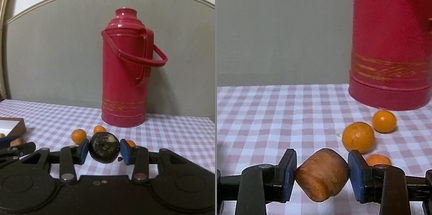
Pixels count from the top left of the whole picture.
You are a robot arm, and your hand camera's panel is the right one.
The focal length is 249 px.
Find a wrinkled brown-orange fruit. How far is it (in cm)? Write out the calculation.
Location: (323, 179)
Edge pixels: (308, 157), (338, 193)
Span in the image = √((338 − 308)² + (193 − 157)²) = 47 px
True span ≈ 2.6 cm
Depth = focal length × true span ÷ span in the image = 249 × 2.6 ÷ 47 = 13.8 cm
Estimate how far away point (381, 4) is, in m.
0.339
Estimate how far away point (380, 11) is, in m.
0.344
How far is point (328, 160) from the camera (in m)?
0.135
